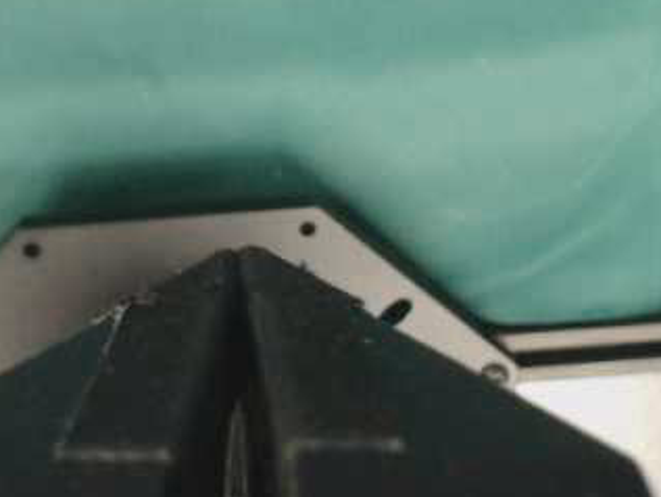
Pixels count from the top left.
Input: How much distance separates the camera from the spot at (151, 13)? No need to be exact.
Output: 33 cm
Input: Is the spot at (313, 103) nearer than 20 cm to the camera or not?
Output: no
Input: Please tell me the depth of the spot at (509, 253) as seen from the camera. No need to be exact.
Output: 37 cm
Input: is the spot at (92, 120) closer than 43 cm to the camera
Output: yes
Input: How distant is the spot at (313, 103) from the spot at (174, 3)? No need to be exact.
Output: 4 cm
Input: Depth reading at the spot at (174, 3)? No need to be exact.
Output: 33 cm
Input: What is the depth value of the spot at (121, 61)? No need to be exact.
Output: 33 cm
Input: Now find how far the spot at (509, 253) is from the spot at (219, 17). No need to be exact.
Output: 10 cm
